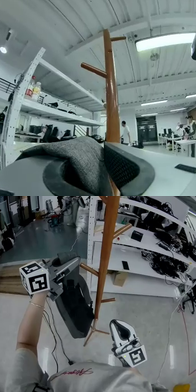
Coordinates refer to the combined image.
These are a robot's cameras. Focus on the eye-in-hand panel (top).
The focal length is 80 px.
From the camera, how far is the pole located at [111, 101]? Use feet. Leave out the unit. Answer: 0.6
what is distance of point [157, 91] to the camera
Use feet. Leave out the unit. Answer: 10.5
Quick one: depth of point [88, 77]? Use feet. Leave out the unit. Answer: 8.6
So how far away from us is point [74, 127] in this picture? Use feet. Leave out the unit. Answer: 13.4
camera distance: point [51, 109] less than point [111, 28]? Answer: Yep.
